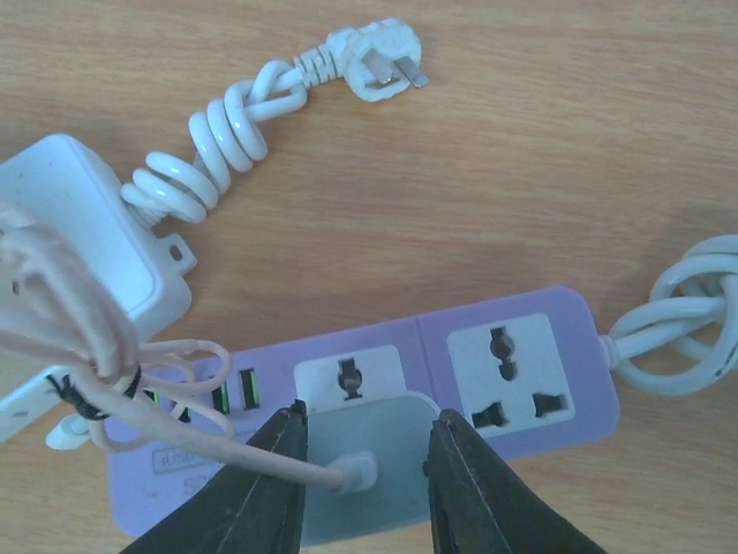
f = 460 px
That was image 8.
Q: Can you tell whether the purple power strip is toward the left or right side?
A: Left.
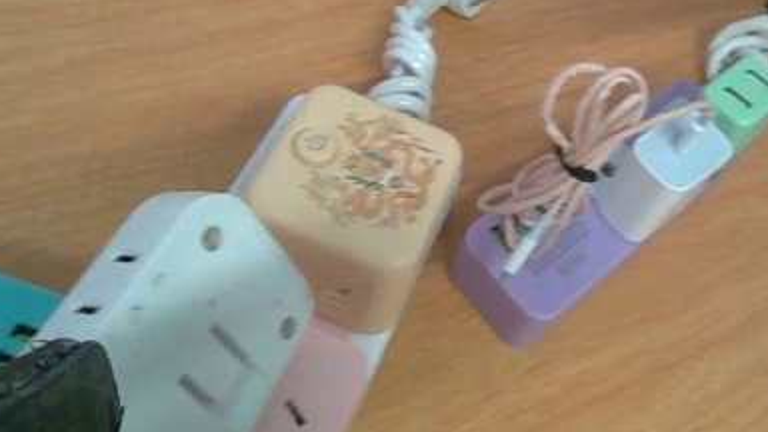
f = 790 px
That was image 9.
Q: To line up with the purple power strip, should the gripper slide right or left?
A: Right.
